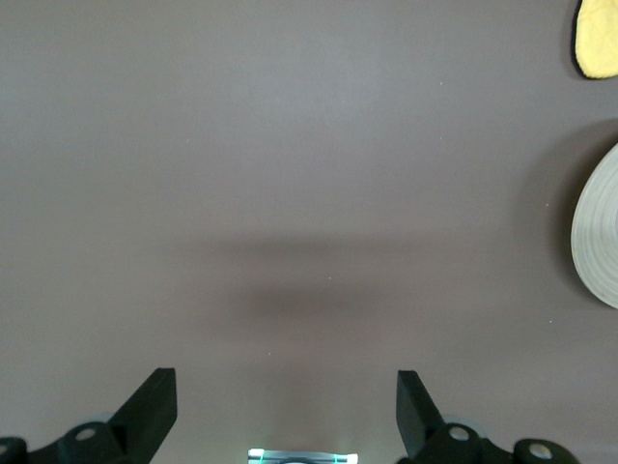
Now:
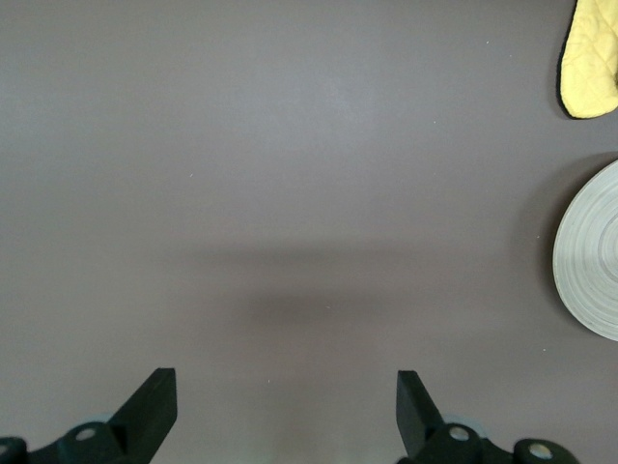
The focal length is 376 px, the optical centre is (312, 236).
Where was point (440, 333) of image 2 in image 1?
[450, 309]
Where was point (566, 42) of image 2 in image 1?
out of view
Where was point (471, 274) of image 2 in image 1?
[481, 246]
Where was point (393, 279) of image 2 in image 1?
[400, 254]
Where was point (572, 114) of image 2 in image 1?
[586, 74]
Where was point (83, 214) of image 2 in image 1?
[75, 192]
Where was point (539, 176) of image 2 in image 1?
[551, 142]
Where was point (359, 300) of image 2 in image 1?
[365, 276]
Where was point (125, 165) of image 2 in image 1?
[117, 140]
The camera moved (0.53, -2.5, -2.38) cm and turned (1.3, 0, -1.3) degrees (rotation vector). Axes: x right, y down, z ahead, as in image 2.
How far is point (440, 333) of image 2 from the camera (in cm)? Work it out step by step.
Match in image 1: (450, 309)
Lens distortion: small
Without the rotation = (450, 309) rotated by (-1.3, 0, 1.3) degrees = (449, 321)
Disparity in y = 321 - 333 = -12 px
Pixels from centre = 321 - 236 = 85 px
Depth = (focal length × move down - pixels from centre × move ahead) / disparity = (376 × (-2.5) - 85 × (-2.38)) / (-12) = (-940 - (-202.3)) / (-12) = -737.7 / (-12) = 61.5 cm
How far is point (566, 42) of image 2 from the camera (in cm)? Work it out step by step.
Match in image 1: out of view, so can't triangulate
Estimated depth ≈ 52.1 cm
